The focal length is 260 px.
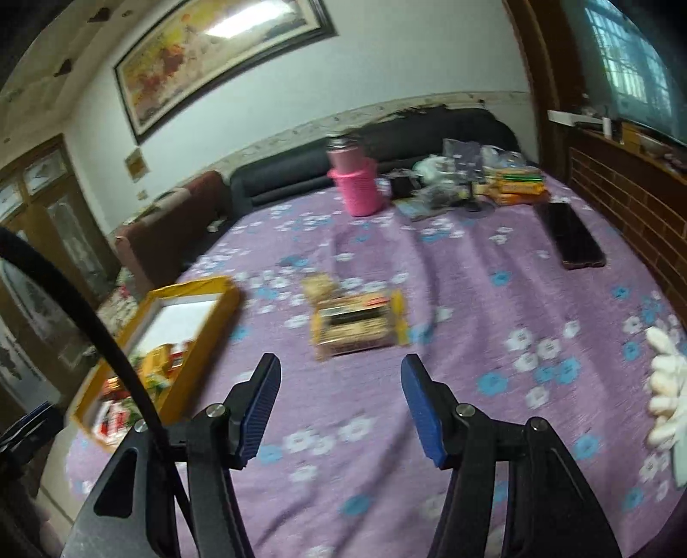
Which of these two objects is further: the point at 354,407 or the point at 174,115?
the point at 174,115

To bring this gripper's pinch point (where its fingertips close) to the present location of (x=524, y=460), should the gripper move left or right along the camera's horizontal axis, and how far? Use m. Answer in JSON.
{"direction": "right", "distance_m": 0.052}

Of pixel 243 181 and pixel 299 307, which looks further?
pixel 243 181

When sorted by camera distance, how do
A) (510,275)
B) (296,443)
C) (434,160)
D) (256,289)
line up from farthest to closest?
(434,160) → (256,289) → (510,275) → (296,443)

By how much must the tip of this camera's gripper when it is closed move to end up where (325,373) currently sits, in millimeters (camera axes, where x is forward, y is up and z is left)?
(126, -46, 16)

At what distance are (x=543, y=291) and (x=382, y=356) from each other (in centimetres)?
19.9

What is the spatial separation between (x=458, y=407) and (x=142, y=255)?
1529mm

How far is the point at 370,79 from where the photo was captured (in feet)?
4.036

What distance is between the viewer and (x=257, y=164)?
5.043ft

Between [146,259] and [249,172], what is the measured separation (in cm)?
84.9

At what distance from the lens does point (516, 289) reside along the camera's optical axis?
25.2 centimetres

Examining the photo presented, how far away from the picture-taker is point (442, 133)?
47.06 inches

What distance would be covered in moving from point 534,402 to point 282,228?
58.8 cm

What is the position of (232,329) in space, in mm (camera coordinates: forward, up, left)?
(357, -56, 155)

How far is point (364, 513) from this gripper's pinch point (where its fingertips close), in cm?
12.3

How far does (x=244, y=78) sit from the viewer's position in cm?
127.2

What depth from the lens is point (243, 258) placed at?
1.771ft

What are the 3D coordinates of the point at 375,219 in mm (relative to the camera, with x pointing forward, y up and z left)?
(493, 136, -66)

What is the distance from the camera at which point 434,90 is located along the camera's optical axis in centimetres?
120.0

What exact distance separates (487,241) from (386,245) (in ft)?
0.506

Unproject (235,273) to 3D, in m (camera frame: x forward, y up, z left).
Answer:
(0.493, 0.033, 0.208)

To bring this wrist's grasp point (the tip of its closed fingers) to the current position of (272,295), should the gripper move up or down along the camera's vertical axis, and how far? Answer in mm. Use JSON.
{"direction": "up", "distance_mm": 28}

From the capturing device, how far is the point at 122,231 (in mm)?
1030

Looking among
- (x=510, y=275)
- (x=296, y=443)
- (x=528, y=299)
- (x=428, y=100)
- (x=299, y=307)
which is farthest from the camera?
(x=428, y=100)

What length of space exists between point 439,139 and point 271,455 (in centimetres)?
153.1

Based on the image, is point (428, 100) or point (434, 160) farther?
point (428, 100)

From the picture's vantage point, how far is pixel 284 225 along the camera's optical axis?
0.622 meters
